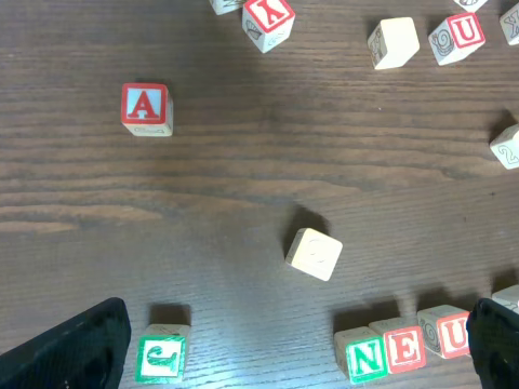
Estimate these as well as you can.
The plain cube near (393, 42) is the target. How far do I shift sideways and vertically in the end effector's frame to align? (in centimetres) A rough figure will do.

8 cm right, 6 cm up.

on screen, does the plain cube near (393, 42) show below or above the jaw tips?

Above.

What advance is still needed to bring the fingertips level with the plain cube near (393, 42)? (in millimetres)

Approx. 244 mm.

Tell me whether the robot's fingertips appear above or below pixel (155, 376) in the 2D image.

Above.

